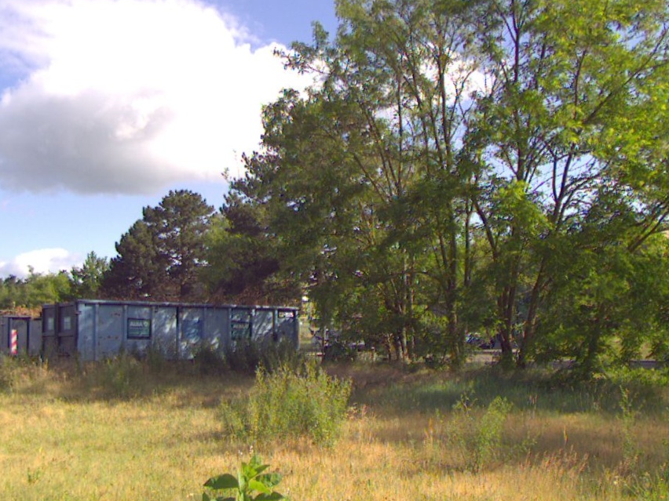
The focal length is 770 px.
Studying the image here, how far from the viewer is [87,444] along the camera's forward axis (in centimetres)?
883

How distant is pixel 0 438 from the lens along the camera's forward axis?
870 centimetres

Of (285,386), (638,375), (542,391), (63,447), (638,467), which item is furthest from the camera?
(638,375)

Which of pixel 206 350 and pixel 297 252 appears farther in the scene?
pixel 206 350

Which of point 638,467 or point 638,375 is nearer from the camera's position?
point 638,467

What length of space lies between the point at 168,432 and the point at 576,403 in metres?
6.70

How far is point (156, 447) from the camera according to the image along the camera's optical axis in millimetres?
8776

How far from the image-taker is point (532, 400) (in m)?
12.8

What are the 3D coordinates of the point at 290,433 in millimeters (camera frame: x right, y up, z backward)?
(-528, -2094, -9049)

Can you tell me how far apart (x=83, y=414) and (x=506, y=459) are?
19.8 feet

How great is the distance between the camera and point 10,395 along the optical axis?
1253cm

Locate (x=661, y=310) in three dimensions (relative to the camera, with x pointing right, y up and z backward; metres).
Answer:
(5.25, -0.98, -13.37)

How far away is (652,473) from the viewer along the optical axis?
293 inches

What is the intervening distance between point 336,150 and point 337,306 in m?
3.63

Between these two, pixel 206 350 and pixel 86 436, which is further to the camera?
pixel 206 350

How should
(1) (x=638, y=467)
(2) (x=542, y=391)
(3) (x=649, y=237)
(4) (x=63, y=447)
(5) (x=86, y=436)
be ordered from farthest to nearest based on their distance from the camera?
(3) (x=649, y=237) > (2) (x=542, y=391) > (5) (x=86, y=436) > (4) (x=63, y=447) > (1) (x=638, y=467)

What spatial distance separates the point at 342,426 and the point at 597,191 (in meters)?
7.68

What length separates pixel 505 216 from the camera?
1416 centimetres

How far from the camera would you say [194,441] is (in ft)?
29.4

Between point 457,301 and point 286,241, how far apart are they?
425cm

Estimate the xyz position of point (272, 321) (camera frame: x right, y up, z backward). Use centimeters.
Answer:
(-173, -186, -2115)

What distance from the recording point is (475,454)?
848 cm

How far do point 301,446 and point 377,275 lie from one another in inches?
360
